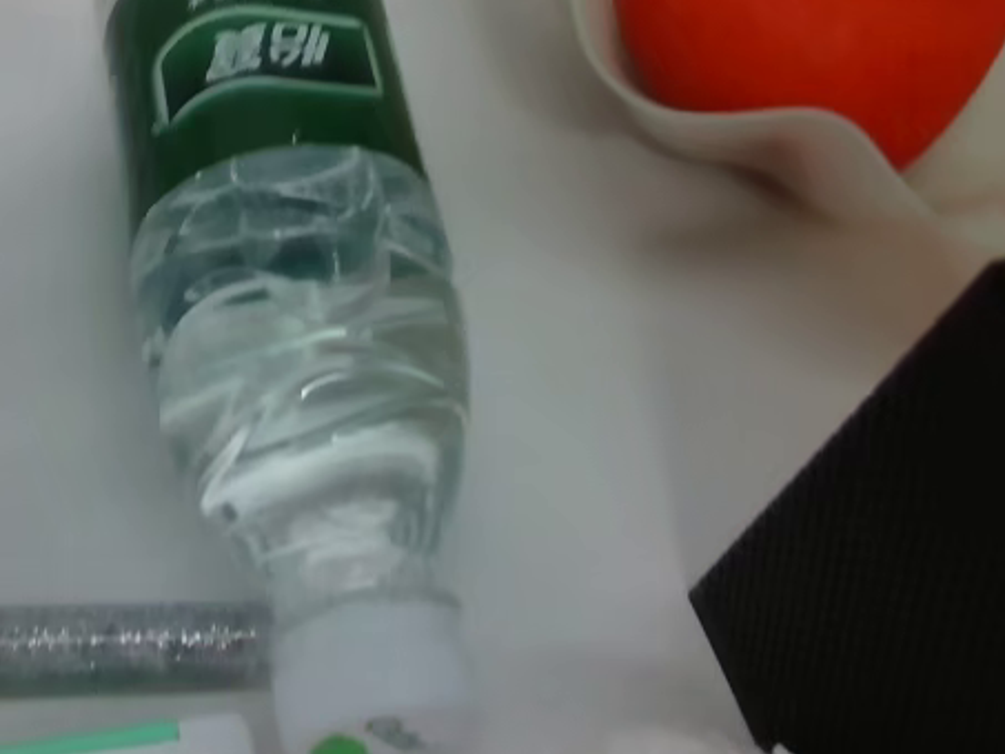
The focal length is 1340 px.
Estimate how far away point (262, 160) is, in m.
0.23
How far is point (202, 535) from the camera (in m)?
0.26
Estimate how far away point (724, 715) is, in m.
0.25
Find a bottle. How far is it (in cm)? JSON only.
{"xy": [289, 265], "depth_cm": 22.5}
